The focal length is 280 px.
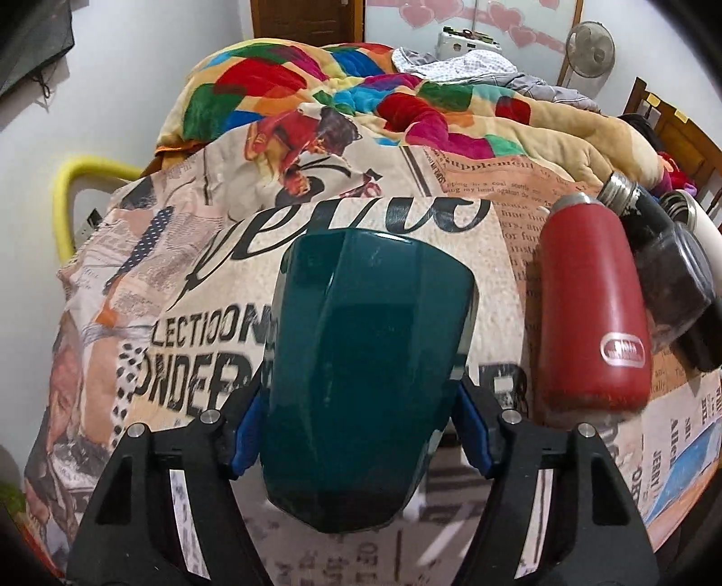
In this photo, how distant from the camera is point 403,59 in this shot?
23.63 inches

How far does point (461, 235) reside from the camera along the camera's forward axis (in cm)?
16.7

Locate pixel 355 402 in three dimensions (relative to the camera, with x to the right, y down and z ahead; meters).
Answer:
(-0.002, 0.029, 0.067)

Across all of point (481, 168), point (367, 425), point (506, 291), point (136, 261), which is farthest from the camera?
point (481, 168)

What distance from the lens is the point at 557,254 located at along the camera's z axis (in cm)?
11.2

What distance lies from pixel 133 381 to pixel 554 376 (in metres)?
0.287

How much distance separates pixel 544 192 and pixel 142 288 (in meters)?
0.516

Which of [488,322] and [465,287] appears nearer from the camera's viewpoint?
[465,287]

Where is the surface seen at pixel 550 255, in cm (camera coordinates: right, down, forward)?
(9.7, -1.8, 11.8)

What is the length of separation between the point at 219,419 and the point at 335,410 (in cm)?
3.5

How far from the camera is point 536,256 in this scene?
0.504 ft

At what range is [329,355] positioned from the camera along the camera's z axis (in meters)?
0.068

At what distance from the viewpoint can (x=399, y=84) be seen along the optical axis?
48.0 cm

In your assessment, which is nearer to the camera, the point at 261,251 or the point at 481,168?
the point at 261,251

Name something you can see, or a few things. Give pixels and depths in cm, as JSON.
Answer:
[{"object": "dark green cup", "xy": [365, 360], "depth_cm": 6.7}, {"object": "newspaper-print table", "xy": [180, 315], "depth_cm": 17.3}, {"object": "red bottle", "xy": [591, 311], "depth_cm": 8.3}]

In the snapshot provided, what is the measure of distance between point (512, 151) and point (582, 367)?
45.3cm

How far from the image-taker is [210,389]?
0.413 feet

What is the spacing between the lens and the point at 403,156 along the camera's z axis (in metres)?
0.337
